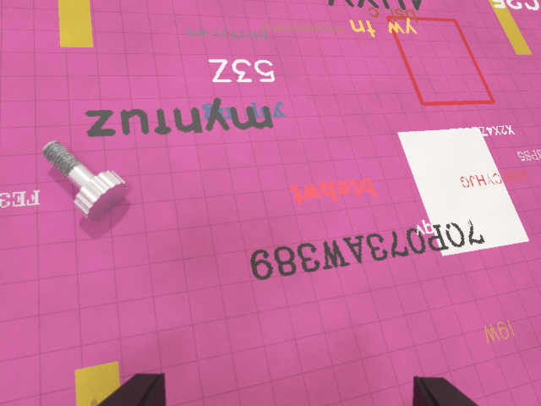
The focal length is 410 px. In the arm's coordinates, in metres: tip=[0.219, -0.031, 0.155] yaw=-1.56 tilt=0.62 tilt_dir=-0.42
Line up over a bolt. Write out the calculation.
Bolt: pixel (92, 189)
Spot straight below the gripper: (244, 393)
Offset right in the picture ≈ -0.075 m
Offset up in the picture ≈ 0.081 m
Picture right, in the arm's axes = (cos(yaw), sin(yaw)) = (cos(-1.56), sin(-1.56)) = (0.011, -1.000)
Picture up, in the arm's axes = (-sin(yaw), cos(yaw)) = (1.000, 0.011)
Move = offset right × picture right + offset up × picture up = -0.075 × (0.011, -1.000) + 0.081 × (1.000, 0.011) = (0.080, 0.076) m
Target = tip + move = (0.219, -0.031) + (0.080, 0.076) = (0.299, 0.045) m
Length of the move = √(0.080² + 0.076²) = 0.110 m
Lined up already (within 0.02 m)? 0.110 ≥ 0.02, so no
